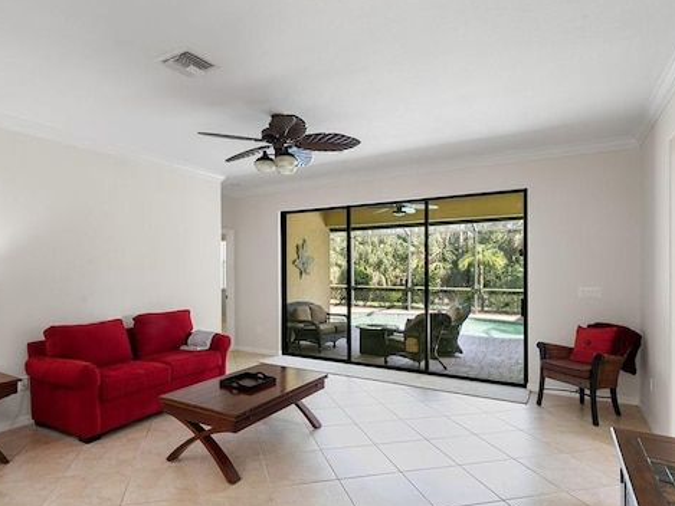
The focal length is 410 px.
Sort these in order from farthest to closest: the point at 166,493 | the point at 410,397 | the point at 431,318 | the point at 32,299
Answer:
the point at 431,318 > the point at 410,397 > the point at 32,299 > the point at 166,493

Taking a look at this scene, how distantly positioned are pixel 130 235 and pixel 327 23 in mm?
3422

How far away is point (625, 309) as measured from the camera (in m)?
4.57

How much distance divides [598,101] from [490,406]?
9.62 ft

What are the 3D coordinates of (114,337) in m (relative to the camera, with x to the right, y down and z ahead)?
(-2.21, 0.84, 3.89)

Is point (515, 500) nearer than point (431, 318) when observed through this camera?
Yes

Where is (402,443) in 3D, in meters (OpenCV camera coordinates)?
(0.51, 1.55, 3.36)

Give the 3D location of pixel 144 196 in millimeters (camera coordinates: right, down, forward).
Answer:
(-2293, -669, 4755)

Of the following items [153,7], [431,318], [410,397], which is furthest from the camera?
[431,318]

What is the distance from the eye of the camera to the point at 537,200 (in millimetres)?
4987

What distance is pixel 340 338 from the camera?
636cm

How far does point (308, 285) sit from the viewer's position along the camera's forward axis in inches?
261

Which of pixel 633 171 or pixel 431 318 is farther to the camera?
pixel 431 318

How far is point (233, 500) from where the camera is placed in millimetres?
2448

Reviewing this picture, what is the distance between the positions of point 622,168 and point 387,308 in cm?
314

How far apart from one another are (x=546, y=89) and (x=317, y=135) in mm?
1747

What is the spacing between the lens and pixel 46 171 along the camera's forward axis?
3775 mm

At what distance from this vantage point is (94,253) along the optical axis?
4174 mm

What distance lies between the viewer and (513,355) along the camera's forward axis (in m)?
5.56

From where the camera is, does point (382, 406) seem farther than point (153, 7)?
Yes

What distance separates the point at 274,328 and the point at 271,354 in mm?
417

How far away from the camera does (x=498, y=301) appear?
535cm

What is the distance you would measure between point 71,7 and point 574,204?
4.88 metres
